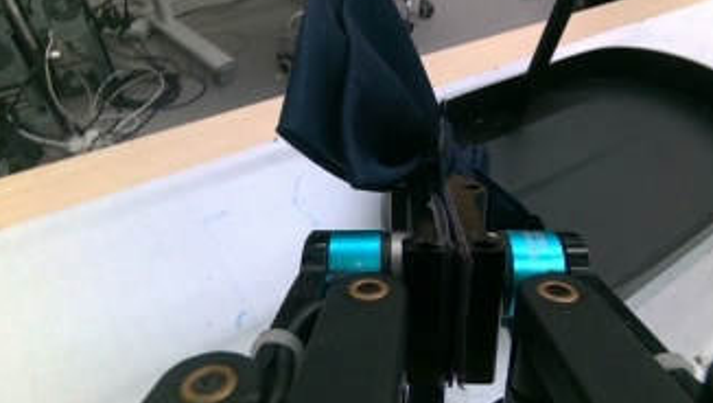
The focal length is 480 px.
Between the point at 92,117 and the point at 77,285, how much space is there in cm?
127.3

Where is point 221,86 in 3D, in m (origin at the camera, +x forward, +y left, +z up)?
(1.513, 0.420, 0.361)

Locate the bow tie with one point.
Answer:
(366,84)

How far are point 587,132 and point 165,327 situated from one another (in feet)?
0.979

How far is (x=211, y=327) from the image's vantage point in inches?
8.97

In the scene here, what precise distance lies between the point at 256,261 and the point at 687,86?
1.151 feet

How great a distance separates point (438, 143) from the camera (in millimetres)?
116

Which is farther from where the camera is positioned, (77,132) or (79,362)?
(77,132)

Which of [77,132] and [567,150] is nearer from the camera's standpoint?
[567,150]

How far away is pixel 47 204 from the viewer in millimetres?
302

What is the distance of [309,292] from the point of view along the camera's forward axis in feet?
0.268

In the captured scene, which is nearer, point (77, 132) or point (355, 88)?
point (355, 88)

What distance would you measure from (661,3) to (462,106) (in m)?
0.408

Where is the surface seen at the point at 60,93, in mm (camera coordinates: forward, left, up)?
(1346, 812, 298)

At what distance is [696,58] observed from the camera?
41.4 cm

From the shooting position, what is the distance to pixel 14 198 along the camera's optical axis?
1.009 ft

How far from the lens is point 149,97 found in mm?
1439

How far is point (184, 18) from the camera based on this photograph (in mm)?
1823
